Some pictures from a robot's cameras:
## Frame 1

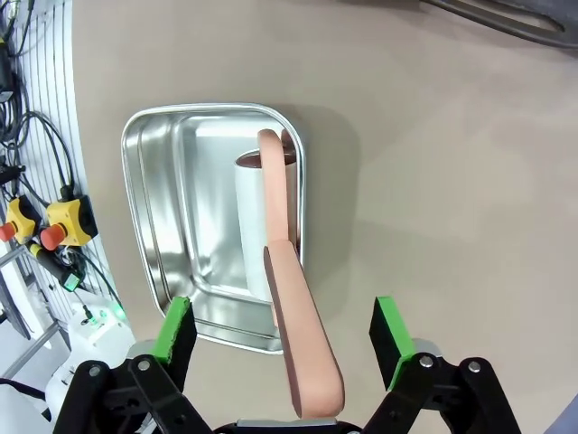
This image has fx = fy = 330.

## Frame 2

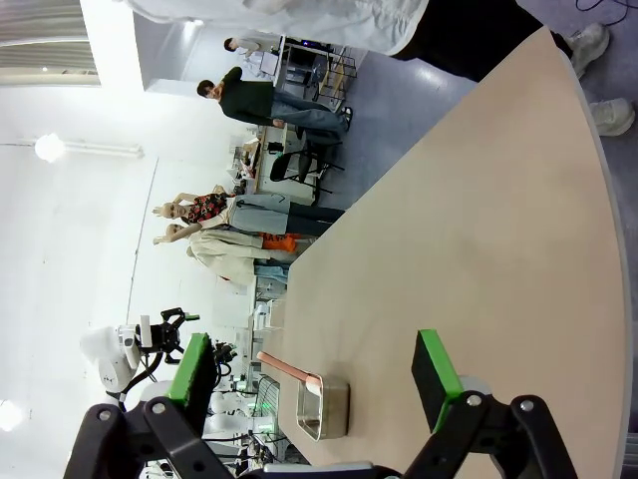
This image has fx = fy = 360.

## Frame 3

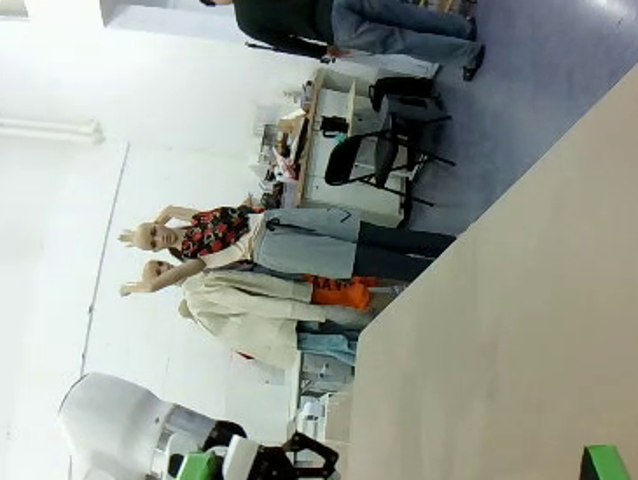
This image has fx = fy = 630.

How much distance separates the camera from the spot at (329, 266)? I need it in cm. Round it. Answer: 300
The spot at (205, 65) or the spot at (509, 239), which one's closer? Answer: spot at (509, 239)
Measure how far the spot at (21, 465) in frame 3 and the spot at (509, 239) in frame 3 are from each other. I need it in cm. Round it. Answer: 497
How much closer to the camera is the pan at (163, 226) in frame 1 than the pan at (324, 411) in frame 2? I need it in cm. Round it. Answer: 34
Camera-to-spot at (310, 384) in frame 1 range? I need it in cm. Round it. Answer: 10
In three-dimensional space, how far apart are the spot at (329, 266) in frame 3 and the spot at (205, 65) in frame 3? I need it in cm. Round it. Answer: 238
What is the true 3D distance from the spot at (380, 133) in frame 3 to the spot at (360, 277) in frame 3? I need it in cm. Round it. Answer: 119
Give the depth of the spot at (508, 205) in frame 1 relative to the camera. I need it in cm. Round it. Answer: 20
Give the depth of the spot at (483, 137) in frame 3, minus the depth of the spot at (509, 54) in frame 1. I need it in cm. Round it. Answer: 296
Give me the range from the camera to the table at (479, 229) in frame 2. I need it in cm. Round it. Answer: 37
